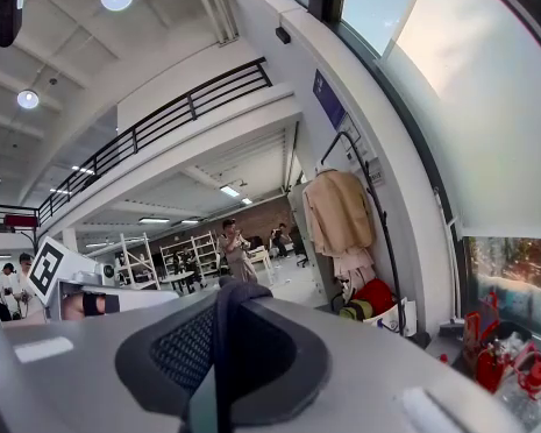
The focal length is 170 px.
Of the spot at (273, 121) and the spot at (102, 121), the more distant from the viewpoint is the spot at (102, 121).
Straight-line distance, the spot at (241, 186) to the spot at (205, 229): 2.26 m.
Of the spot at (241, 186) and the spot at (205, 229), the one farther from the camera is the spot at (205, 229).
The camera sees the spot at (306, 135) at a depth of 2.41 m.
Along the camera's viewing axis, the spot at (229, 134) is 2.20 m out.
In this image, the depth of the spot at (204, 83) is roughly 2.43 m.
